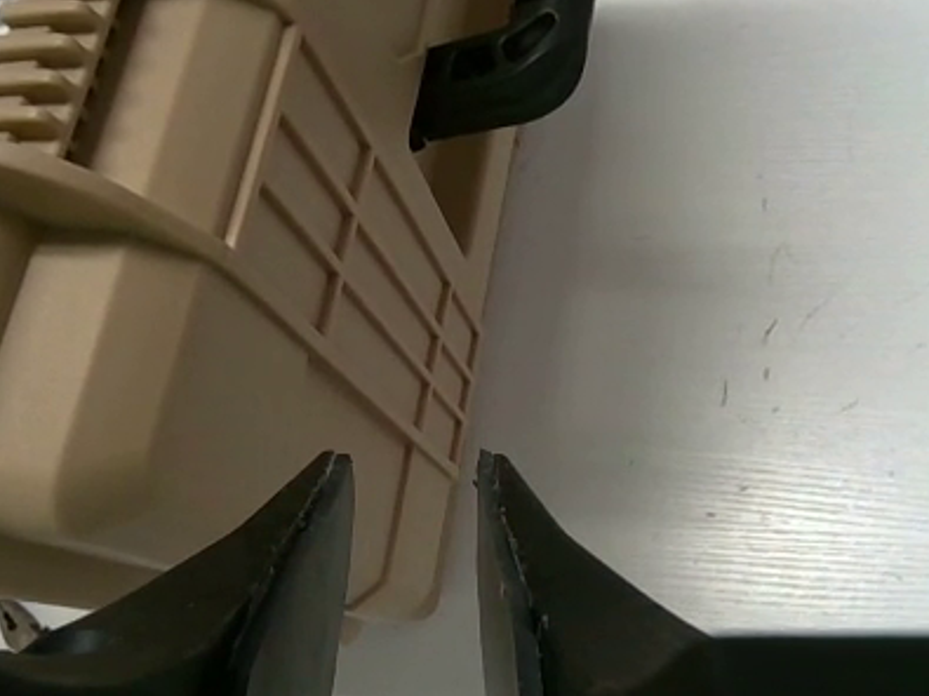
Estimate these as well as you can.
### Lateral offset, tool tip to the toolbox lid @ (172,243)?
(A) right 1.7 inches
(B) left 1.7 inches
B

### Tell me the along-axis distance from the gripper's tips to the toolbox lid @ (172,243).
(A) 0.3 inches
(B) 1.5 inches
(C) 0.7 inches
B

